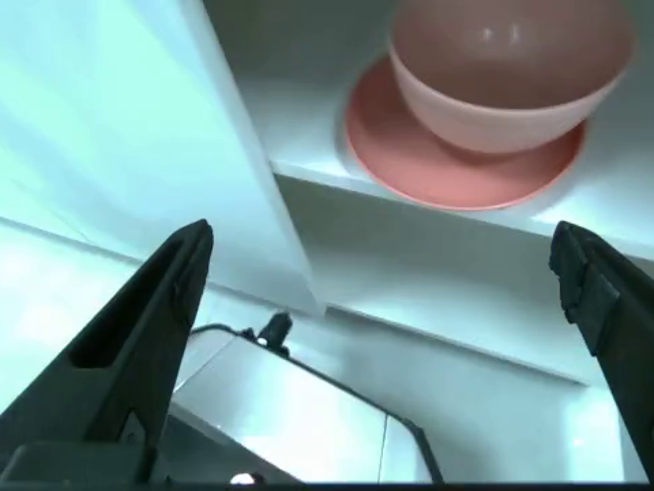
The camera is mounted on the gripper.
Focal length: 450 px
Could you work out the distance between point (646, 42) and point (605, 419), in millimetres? 481 millimetres
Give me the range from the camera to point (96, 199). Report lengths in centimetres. 51.7 centimetres
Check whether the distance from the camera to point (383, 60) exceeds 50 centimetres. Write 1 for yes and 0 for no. 0
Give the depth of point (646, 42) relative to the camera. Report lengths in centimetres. 34.0 centimetres
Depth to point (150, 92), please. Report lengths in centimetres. 29.2 centimetres
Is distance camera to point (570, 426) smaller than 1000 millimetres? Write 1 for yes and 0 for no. 1
